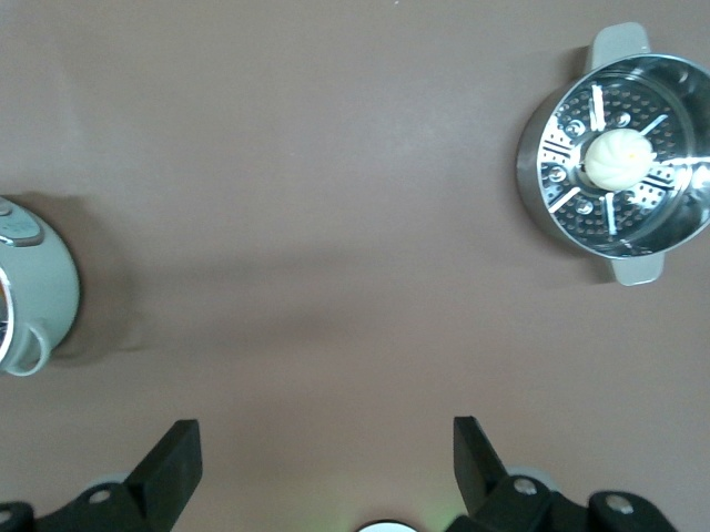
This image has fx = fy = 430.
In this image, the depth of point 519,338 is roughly 0.631 m.
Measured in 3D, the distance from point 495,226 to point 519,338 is 0.171 m.
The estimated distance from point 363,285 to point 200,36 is 0.401 m.
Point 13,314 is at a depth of 0.503 m.
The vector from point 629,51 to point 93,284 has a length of 0.778 m.
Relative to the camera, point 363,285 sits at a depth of 0.621 m.
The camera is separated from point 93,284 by 0.632 m.
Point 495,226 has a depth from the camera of 0.601 m.
